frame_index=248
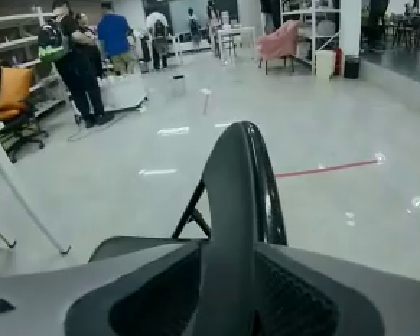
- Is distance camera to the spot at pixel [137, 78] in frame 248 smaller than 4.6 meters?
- yes
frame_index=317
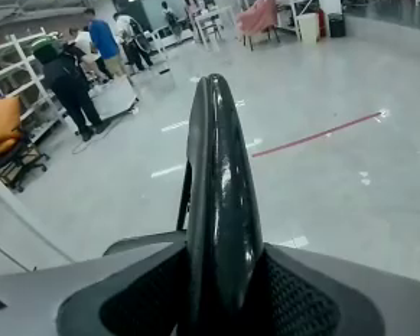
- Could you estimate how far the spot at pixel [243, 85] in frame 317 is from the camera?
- 2.23 meters.
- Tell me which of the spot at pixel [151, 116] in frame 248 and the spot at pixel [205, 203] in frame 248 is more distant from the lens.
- The spot at pixel [151, 116] in frame 248, by depth.
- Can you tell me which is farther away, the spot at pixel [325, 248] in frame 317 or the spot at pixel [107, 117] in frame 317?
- The spot at pixel [107, 117] in frame 317 is the more distant one.
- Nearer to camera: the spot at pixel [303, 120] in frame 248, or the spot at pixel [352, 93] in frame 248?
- The nearer one is the spot at pixel [303, 120] in frame 248.
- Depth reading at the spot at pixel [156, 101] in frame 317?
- The spot at pixel [156, 101] in frame 317 sits about 2.76 meters away.
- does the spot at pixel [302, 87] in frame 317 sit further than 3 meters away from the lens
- no
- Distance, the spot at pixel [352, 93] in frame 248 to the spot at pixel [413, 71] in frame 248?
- Somewhere around 0.90 meters.
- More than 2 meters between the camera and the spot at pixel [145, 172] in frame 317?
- no
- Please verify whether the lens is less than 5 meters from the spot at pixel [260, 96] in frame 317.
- yes
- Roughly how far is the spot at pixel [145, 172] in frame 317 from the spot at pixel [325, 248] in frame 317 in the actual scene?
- 1.29 meters
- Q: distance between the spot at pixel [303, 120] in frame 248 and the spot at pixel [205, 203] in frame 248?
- approx 1.31 meters
